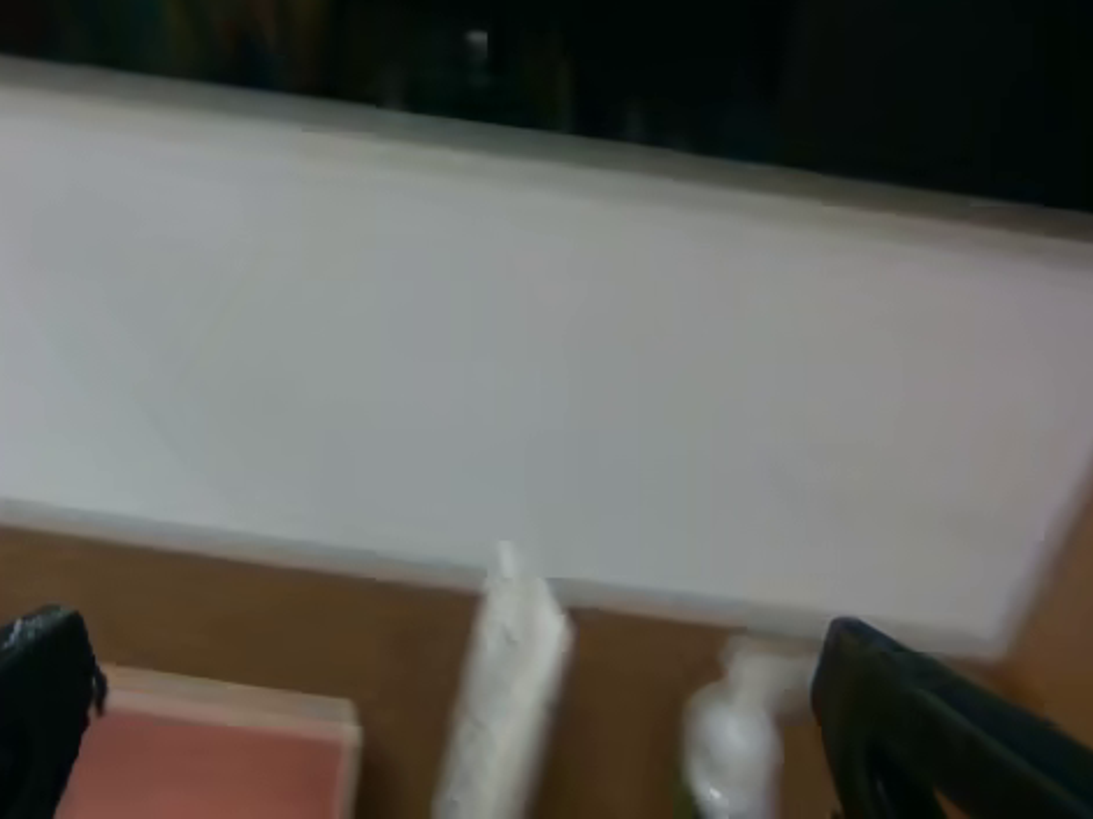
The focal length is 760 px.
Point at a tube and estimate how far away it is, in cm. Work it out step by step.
Position in the image: (500, 678)
Edge pixels: (462, 677), (557, 701)
Size in the image = sqrt((557 - 462)^2 + (701 - 677)^2) = 98 px
Real size: about 5.3 cm
Depth = focal length * real size / size in the image = 760 * 5.3 / 98 = 41.1 cm
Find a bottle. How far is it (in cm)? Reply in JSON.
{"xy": [743, 727], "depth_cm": 38.5}
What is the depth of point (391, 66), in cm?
54.4
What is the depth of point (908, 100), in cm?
53.2
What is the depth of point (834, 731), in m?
0.091
